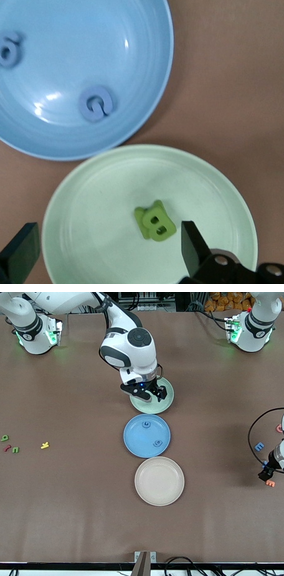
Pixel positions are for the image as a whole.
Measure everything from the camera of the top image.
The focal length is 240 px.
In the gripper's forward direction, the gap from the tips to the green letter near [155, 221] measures 60 mm.
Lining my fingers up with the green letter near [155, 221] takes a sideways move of 38 mm right.
